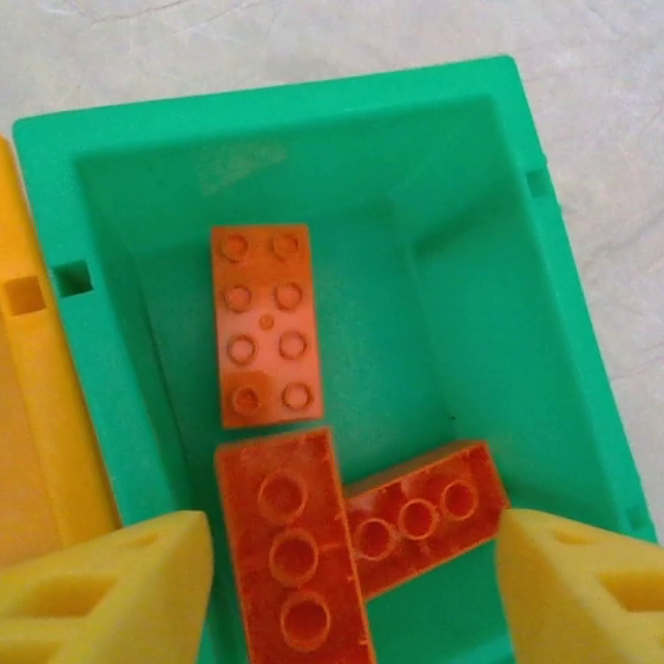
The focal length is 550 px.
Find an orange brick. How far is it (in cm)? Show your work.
Pixel: (263, 277)
Opposite edges: (260, 226), (273, 423)
Span in the image = sqrt((273 - 260)^2 + (423 - 226)^2) = 197 px
True span: about 6.3 cm
Depth = focal length * true span / span in the image = 550 * 6.3 / 197 = 17.6 cm
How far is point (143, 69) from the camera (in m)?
0.192
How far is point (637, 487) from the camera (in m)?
0.138
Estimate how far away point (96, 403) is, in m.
0.107
